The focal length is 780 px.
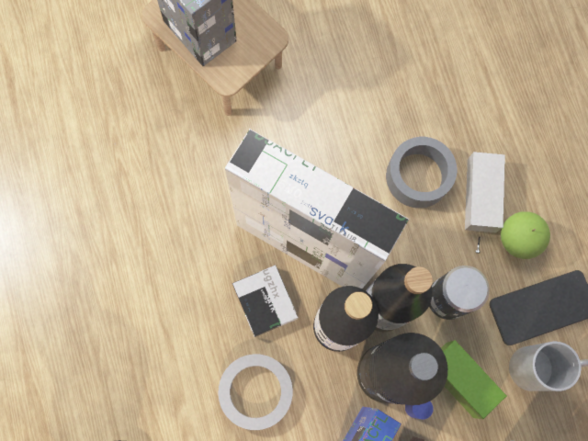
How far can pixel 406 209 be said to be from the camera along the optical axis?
124.2 centimetres

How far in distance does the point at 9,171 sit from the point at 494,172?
0.764 m

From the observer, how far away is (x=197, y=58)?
1.158m

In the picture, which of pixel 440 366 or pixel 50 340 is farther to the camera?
pixel 50 340

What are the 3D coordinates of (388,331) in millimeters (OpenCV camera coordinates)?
(143, 168, 1185)

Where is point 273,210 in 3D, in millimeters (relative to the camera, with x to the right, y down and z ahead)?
(-26, -12, 984)

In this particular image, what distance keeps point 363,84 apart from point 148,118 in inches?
13.98

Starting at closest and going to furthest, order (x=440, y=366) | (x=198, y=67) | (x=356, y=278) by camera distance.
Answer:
(x=440, y=366) → (x=356, y=278) → (x=198, y=67)

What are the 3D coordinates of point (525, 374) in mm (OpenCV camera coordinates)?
(331, 221, 1121)

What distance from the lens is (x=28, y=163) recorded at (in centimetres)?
124.2

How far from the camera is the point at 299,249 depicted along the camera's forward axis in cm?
112.7

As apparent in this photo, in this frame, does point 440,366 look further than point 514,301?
No

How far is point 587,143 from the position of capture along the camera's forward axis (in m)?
1.274

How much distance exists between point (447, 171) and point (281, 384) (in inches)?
16.23

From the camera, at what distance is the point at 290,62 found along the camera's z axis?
1291 mm

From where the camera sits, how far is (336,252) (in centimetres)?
100.3

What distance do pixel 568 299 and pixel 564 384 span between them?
0.158 m

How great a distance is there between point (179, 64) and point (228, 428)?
0.586 metres

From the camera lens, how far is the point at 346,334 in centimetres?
99.0

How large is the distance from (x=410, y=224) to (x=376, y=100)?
213 mm

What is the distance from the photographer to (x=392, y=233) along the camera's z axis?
0.904m

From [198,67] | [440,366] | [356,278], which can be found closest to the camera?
[440,366]
